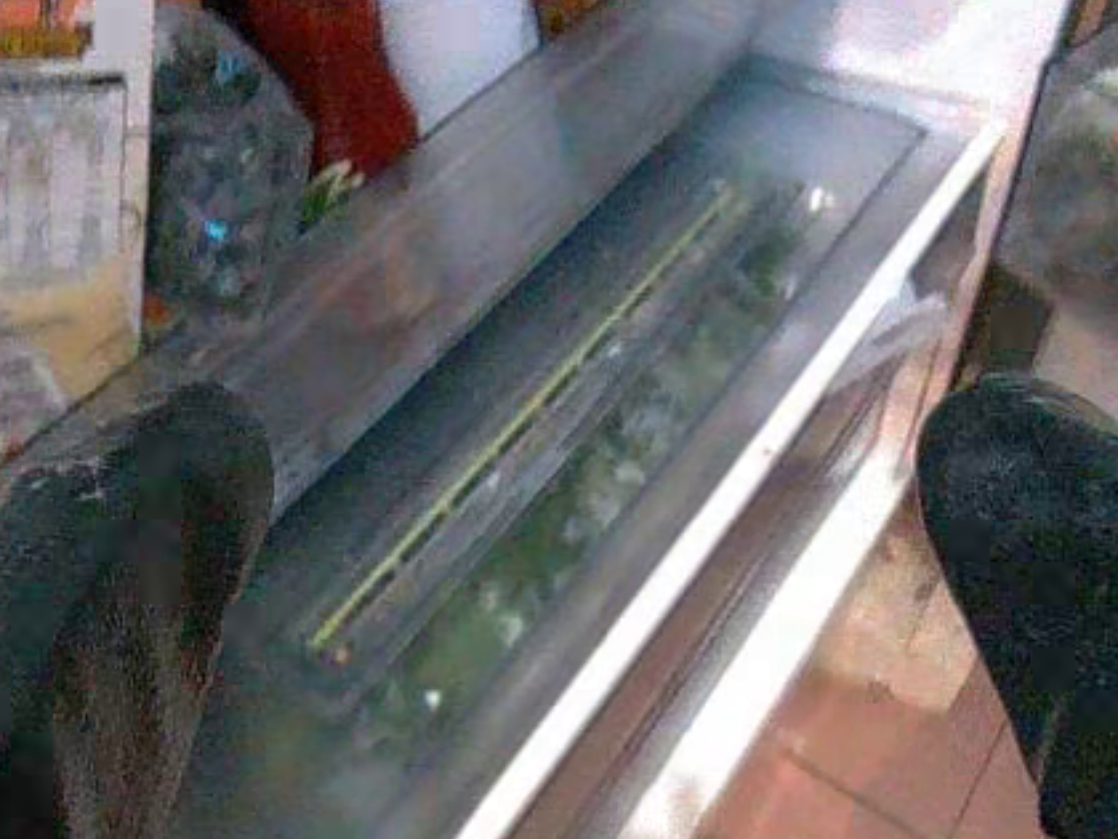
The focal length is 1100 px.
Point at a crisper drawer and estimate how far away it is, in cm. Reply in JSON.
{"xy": [459, 592], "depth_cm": 38.5}
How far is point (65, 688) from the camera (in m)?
0.062
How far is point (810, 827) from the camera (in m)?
0.687
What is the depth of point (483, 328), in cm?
45.3
